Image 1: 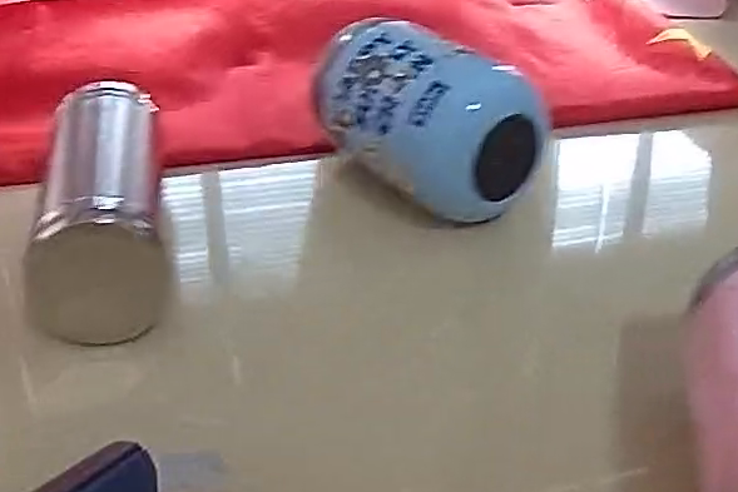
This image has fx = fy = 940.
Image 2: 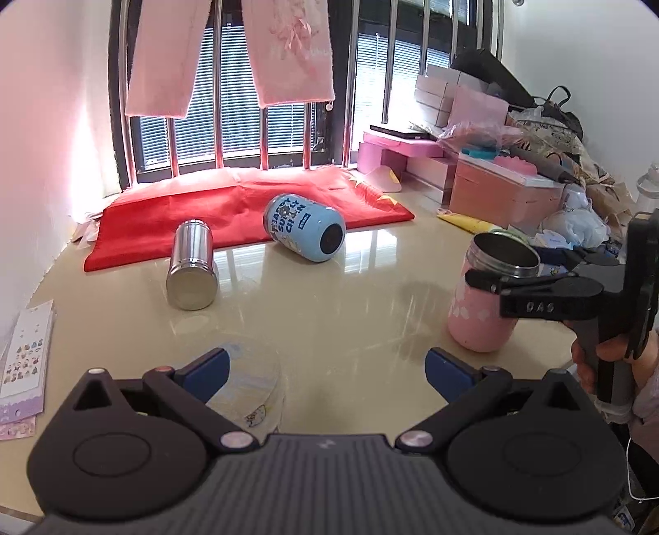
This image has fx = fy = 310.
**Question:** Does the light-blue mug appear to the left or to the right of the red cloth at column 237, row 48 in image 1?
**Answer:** right

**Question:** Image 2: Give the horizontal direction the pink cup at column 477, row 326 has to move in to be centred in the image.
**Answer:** left

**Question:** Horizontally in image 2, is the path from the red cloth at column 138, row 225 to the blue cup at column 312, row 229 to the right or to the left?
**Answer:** right

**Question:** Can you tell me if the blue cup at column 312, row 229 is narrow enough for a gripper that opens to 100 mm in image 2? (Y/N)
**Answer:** Y

